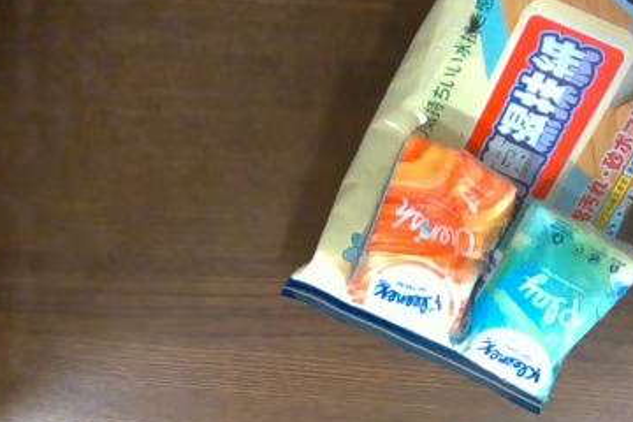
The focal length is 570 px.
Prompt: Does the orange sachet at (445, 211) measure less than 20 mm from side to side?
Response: No

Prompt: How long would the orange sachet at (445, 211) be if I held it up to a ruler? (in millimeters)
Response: Best guess, 77 mm.

